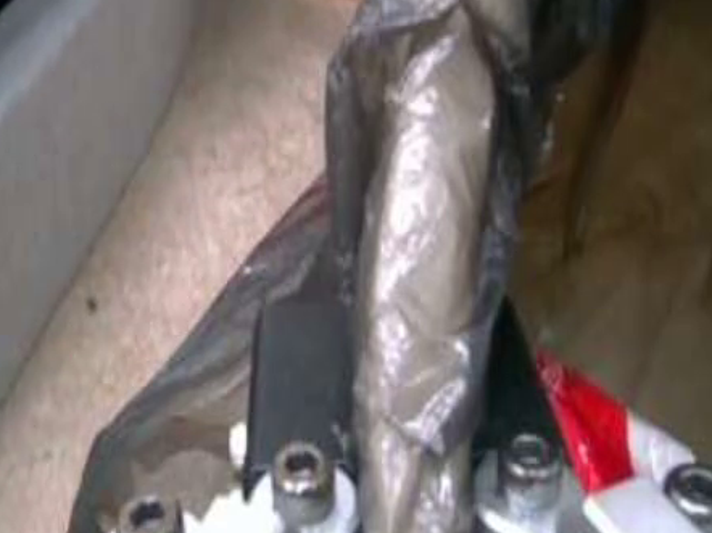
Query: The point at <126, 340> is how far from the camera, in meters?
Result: Estimated at 0.62 meters.
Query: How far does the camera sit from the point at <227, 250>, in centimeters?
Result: 69 centimeters or so.
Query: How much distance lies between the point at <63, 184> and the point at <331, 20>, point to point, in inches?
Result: approx 16 inches
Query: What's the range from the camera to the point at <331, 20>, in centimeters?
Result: The depth is 93 centimeters.
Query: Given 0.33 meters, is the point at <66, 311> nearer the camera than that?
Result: nope
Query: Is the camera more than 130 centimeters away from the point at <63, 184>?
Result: nope
